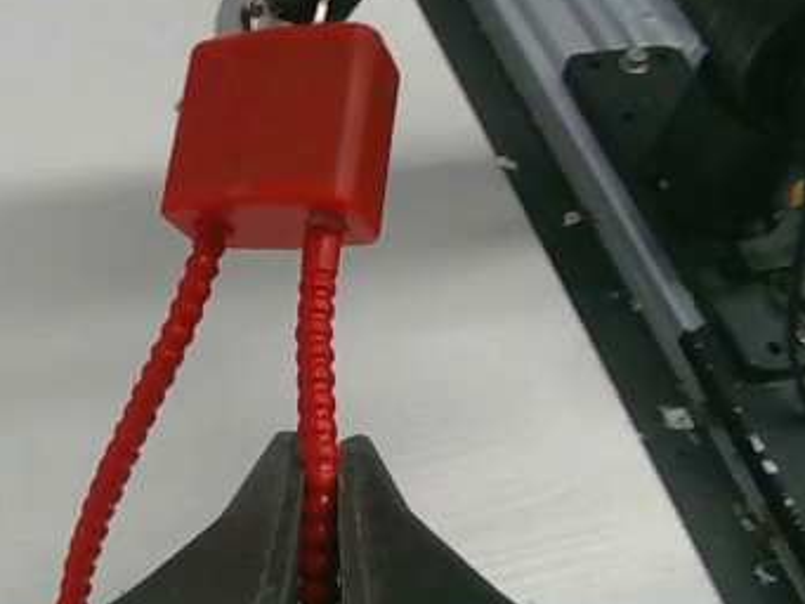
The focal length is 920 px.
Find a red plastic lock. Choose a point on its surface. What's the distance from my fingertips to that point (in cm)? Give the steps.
Where the fingertips would meet: at (317, 450), depth ≈ 14.9 cm
Red plastic lock: at (284, 121), depth ≈ 13.3 cm
Forward = object depth - fingertip depth = 13.3 - 14.9 = -1.6 cm
Right of the fingertips ≈ -0.4 cm
Down from the fingertips ≈ -5.0 cm
Distance = sqrt(forward^2 + right^2 + down^2) = sqrt((-1.6)^2 + (-0.4)^2 + (-5.0)^2) = 5.3 cm
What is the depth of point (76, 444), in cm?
33.3
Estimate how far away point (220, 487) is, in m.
0.329
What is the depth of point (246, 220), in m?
0.139
